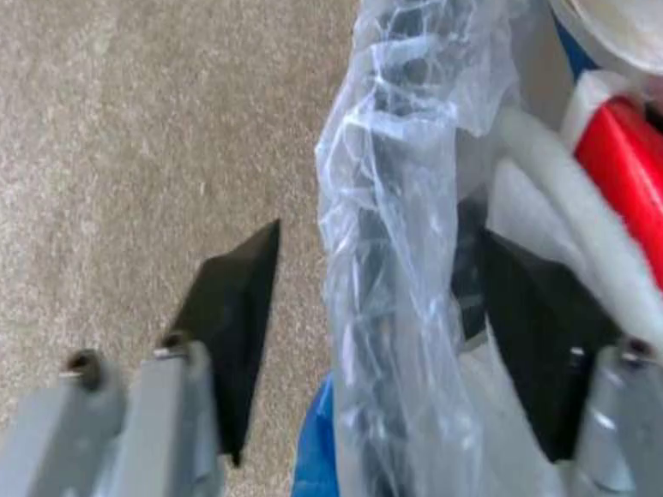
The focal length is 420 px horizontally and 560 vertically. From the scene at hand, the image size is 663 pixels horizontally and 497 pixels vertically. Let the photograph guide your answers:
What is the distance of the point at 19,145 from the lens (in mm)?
370

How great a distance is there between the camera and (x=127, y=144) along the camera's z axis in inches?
14.48

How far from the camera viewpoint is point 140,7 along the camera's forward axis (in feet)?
1.268

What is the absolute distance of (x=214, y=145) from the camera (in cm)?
36.6

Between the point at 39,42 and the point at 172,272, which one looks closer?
the point at 172,272

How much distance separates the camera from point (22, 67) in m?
0.380

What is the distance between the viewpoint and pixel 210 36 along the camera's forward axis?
0.381 m

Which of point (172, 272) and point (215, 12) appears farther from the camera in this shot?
point (215, 12)

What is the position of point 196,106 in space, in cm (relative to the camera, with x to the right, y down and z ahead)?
(-11.7, -9.3, 37.2)

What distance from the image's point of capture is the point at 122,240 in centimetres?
35.6

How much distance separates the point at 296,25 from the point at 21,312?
29.5 cm

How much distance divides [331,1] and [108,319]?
0.282 m

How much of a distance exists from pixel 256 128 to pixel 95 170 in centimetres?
14.0

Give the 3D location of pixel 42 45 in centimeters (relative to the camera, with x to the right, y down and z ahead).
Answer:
(-25.8, -13.6, 38.3)

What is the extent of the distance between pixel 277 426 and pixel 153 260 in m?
0.146

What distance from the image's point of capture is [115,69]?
378 mm
